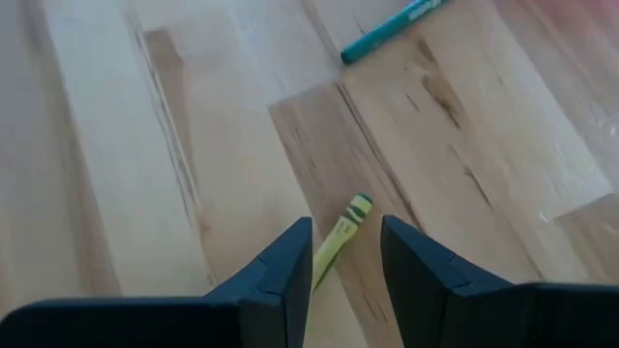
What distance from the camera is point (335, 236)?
0.14m

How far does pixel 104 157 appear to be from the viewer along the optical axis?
0.15 m

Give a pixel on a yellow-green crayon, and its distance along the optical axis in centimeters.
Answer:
(338, 237), 13.6 centimeters

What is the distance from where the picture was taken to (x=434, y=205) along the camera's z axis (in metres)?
0.14

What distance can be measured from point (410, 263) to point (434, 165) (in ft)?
0.26

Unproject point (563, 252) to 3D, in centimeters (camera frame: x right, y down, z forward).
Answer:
(10.7, 3.3, 13.4)

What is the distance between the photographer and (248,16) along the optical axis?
16.5 cm

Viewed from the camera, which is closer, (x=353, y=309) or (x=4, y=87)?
(x=353, y=309)

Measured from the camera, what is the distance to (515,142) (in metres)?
0.15

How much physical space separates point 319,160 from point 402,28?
0.08 metres

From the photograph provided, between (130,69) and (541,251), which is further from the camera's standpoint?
(130,69)

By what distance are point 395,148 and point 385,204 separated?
27 millimetres

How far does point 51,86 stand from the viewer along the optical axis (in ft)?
0.52

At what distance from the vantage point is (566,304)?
35 mm

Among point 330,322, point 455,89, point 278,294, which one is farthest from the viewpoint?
point 455,89

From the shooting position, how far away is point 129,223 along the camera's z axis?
141mm

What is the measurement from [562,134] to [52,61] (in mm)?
257

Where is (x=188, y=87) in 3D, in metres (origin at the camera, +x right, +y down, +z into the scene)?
(-0.063, -0.044, 0.157)
